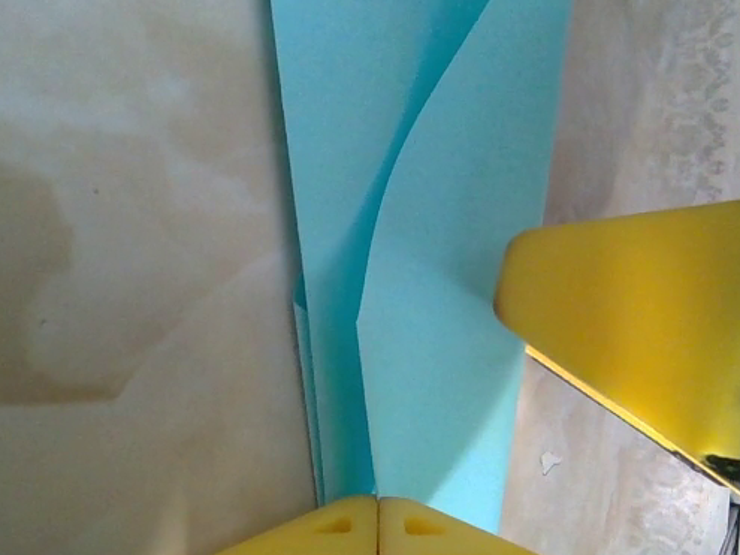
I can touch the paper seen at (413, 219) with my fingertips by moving 0.01 m to the right, 0.04 m up and 0.03 m forward.
